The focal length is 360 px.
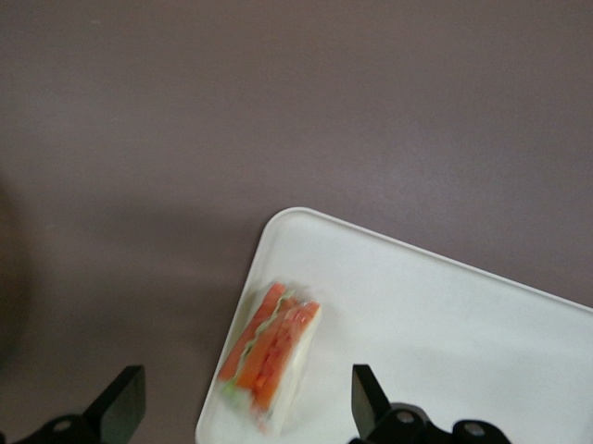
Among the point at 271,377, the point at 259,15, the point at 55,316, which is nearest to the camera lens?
the point at 271,377

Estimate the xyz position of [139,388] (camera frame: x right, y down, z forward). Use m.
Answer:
(-0.064, 0.066, 0.144)

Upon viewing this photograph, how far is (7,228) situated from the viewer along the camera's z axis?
34.8 cm

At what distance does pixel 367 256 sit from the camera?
0.34 m

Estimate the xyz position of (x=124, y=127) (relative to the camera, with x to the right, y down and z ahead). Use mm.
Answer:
(-165, -94, 338)

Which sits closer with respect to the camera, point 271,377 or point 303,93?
point 271,377

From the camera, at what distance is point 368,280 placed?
34.1cm

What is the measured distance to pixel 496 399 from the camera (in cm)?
34.6

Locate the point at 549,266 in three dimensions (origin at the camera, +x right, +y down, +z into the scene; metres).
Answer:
(0.238, 0.038, 0.338)

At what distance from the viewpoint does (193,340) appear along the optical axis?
0.35 meters

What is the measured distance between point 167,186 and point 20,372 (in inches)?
9.45

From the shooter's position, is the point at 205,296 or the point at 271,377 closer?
the point at 271,377

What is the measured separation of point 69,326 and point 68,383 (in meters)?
0.06

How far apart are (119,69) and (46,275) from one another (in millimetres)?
211

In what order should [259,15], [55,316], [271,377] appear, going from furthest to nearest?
[55,316] → [259,15] → [271,377]

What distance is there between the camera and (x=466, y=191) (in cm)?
33.5

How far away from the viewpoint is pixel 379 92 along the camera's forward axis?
33.1cm

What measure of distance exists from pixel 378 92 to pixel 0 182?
37.0cm

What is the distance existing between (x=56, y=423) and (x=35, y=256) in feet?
1.02

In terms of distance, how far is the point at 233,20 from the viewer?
329 millimetres

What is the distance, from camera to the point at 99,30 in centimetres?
33.2

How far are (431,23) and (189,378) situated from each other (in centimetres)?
40.8

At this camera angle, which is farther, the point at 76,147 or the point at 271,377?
the point at 76,147
